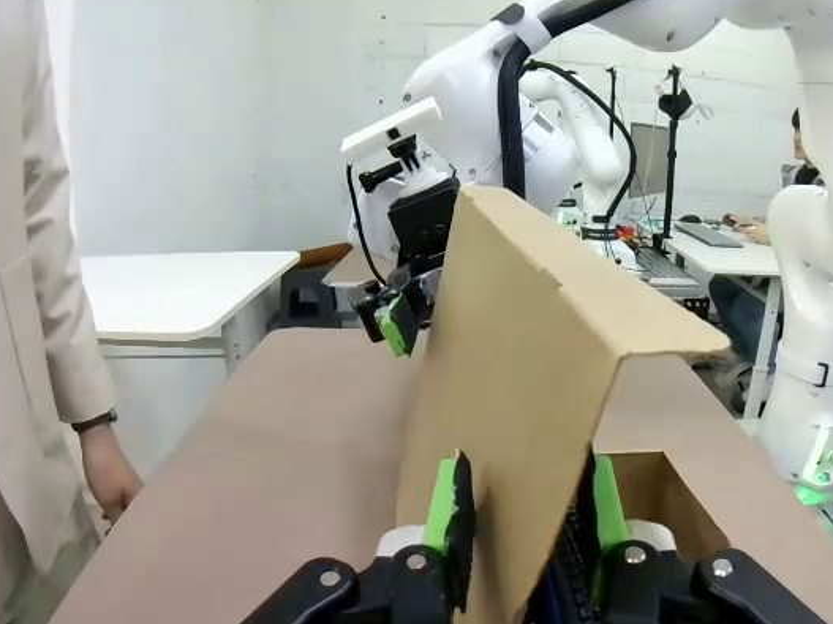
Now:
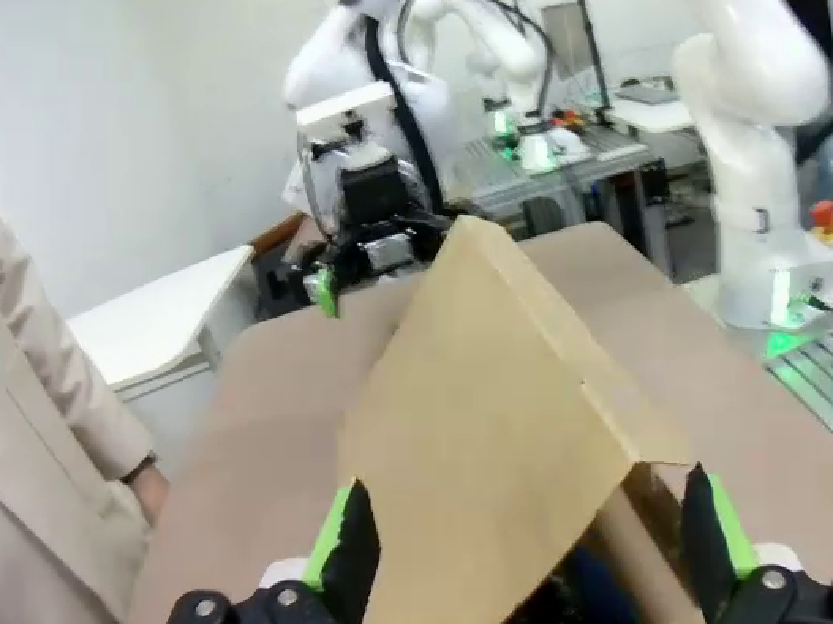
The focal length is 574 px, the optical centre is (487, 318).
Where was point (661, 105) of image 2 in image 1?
[719, 248]
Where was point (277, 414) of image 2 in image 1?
[302, 420]
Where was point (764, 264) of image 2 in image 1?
[810, 418]
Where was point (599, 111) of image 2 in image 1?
[657, 237]
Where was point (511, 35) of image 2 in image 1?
[602, 137]
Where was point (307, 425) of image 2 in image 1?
[334, 441]
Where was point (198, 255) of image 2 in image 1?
[229, 248]
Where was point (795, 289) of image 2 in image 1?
[829, 449]
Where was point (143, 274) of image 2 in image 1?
[173, 245]
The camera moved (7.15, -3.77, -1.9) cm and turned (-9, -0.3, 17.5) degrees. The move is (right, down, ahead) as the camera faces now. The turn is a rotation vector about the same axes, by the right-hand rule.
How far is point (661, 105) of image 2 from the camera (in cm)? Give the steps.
In image 1: (719, 248)
Lens distortion: too large to triangulate
Depth by eye ≈ 201.0 cm
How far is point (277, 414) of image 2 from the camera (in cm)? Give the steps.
In image 1: (302, 420)
Lens distortion: too large to triangulate
Depth by eye ≈ 60.4 cm
